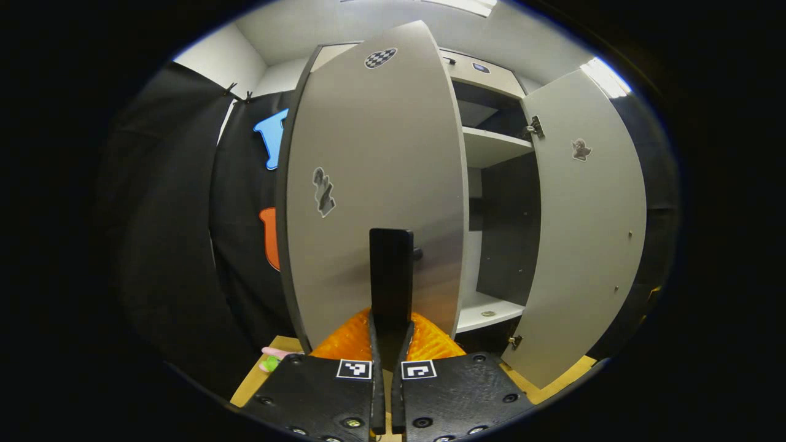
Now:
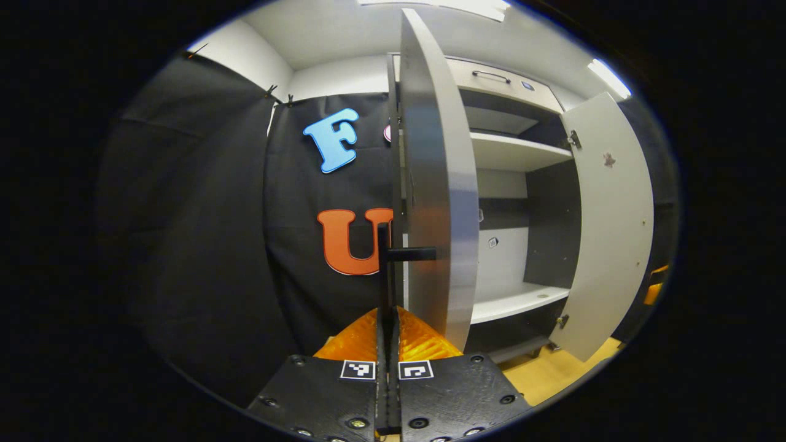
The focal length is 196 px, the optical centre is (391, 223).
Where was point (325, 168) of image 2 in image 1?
[270, 165]
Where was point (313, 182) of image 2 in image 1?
[258, 178]
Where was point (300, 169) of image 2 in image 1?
[247, 166]
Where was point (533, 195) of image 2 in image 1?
[488, 194]
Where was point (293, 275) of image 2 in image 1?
[238, 273]
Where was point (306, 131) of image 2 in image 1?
[256, 128]
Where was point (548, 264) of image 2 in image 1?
[501, 275]
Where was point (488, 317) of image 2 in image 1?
hidden
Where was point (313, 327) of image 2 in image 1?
[262, 324]
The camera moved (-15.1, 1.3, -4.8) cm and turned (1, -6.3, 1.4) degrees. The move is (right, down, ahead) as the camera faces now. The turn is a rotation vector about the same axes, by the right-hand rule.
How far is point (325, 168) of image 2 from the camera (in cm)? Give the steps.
In image 1: (270, 165)
Lens distortion: too large to triangulate
Depth: about 76.6 cm
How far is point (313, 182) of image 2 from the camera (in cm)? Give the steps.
In image 1: (258, 178)
Lens distortion: too large to triangulate
Depth: about 75.9 cm
